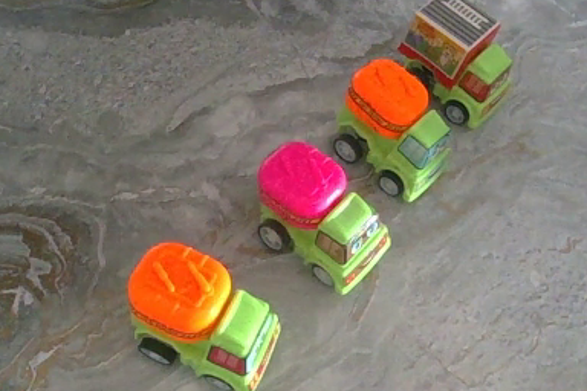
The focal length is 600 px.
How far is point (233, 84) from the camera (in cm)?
26.4
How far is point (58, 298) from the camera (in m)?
0.21
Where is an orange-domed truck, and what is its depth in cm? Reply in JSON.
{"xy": [191, 316], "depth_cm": 17.7}
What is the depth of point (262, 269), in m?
0.22
